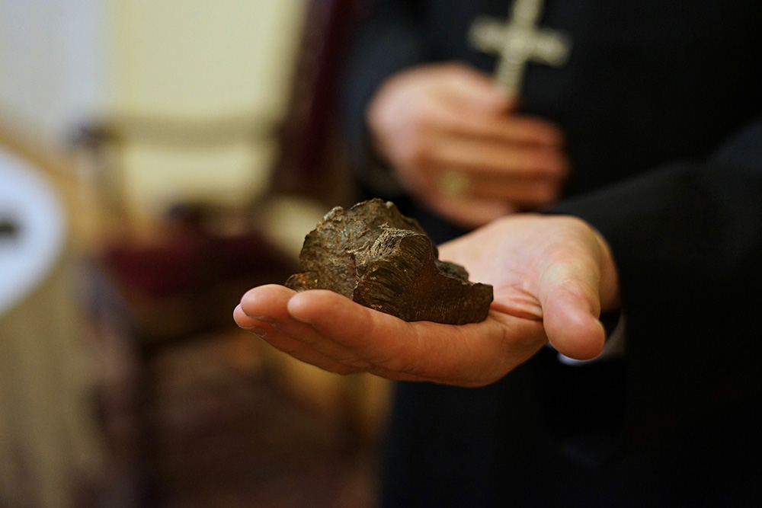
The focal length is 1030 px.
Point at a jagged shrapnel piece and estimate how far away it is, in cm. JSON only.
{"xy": [388, 267], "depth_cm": 43.8}
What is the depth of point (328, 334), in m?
0.376
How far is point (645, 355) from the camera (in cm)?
47.1
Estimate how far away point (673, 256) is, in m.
0.477
